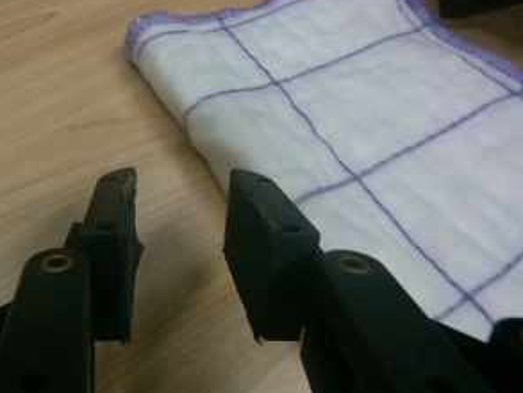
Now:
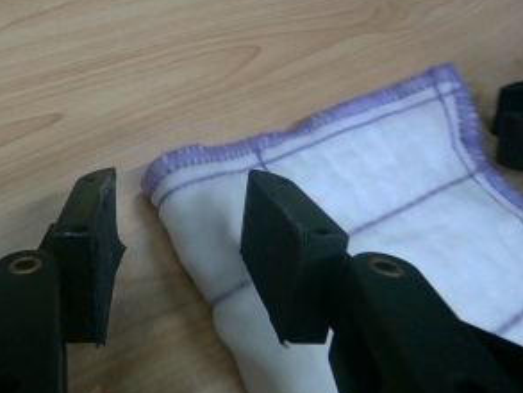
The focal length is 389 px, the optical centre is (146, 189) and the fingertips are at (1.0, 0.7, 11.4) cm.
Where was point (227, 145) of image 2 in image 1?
[193, 15]
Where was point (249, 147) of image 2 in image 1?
[212, 17]
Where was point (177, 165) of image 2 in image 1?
[149, 23]
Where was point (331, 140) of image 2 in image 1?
[285, 8]
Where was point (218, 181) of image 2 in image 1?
[184, 35]
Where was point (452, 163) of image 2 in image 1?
[398, 20]
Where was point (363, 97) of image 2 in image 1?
out of view
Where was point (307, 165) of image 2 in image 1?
[264, 27]
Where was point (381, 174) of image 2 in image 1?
[332, 30]
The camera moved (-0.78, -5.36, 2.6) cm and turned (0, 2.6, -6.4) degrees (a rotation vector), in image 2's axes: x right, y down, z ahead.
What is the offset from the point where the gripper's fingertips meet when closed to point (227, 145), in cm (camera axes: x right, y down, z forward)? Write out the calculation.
In image 1: (193, 15)
Lens distortion: small
Without the rotation = (193, 15) rotated by (0, -2.6, 6.4) degrees = (194, 21)
Shift in y = 21 - 145 = -124 px
Pixels from centre = 21 - 189 = -168 px
Depth = (focal length × move down - pixels from centre × move ahead) / shift = (389 × (-5.36) - (-168) × 2.6) / (-124) = (-2085.04 - (-436.8)) / (-124) = -1648.24 / (-124) = 13.3 cm
Right of the camera = (x - centre x) × depth / focal length = (227 - 146) × 13.3 / 389 = 2.8 cm
Down from the camera = (y - centre y) × depth / focal length = (145 - 189) × 13.3 / 389 = -1.5 cm
From the fingertips = (right, down, depth) - fingertips = (2.8, -1.5, 13.3) - (1.0, 0.7, 11.4) = (1.8, -2.2, 1.9) cm
Is that point where the fingertips would close? no
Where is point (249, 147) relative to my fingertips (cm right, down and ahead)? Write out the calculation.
In image 1: (212, 17)
Lens distortion: small
Without the rotation = (212, 17) rotated by (0, -2.6, 6.4) degrees = (213, 26)
Shift in y = 26 - 147 = -121 px
Pixels from centre = 26 - 189 = -163 px
Depth = (focal length × move down - pixels from centre × move ahead) / shift = (389 × (-5.36) - (-163) × 2.6) / (-121) = (-2085.04 - (-423.8)) / (-121) = -1661.24 / (-121) = 13.7 cm
Right of the camera = (x - centre x) × depth / focal length = (249 - 146) × 13.7 / 389 = 3.6 cm
Down from the camera = (y - centre y) × depth / focal length = (147 - 189) × 13.7 / 389 = -1.5 cm
From the fingertips = (right, down, depth) - fingertips = (3.6, -1.5, 13.7) - (1.0, 0.7, 11.4) = (2.6, -2.2, 2.3) cm
Is that point where the fingertips would close? no
